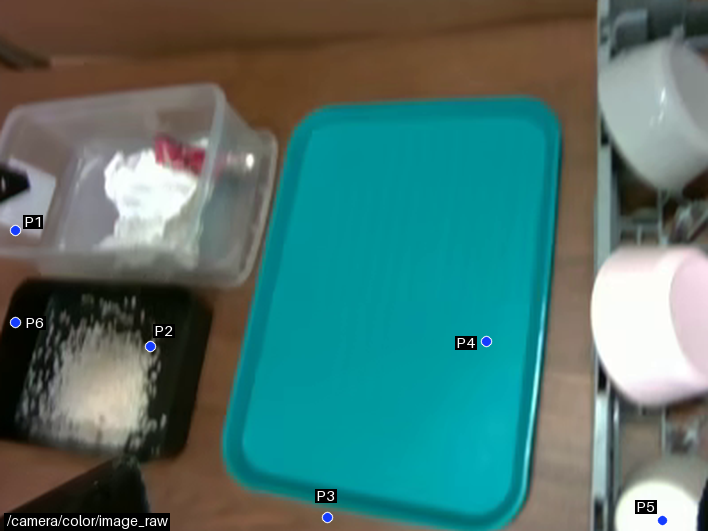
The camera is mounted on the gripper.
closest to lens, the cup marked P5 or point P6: the cup marked P5
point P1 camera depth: 74.6 cm
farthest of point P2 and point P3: point P2
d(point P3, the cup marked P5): 30.5 cm
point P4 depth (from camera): 52.0 cm
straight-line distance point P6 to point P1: 11.2 cm
